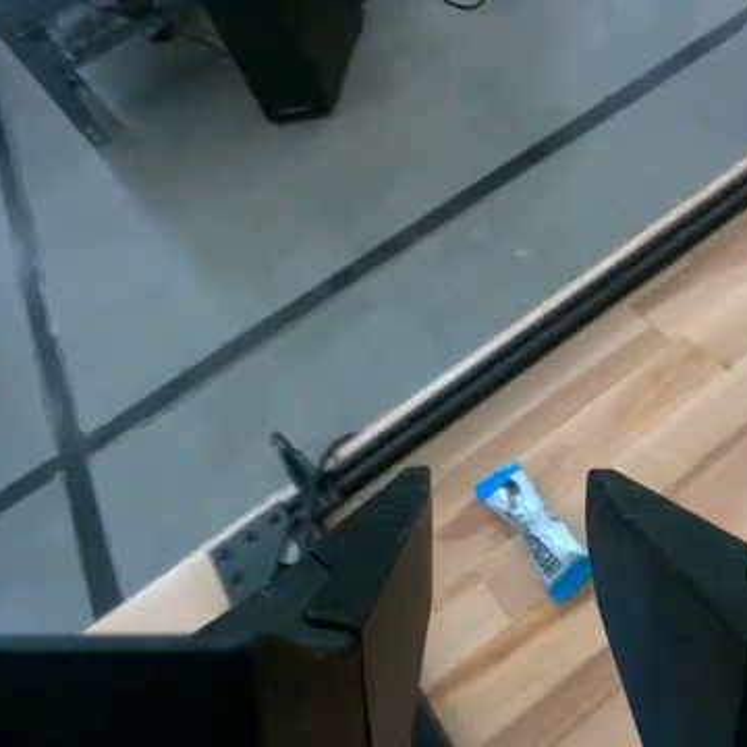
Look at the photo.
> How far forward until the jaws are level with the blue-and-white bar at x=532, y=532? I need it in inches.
10.3 in
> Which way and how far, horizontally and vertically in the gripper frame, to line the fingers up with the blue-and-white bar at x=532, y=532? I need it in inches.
1.6 in to the right, 6.9 in down
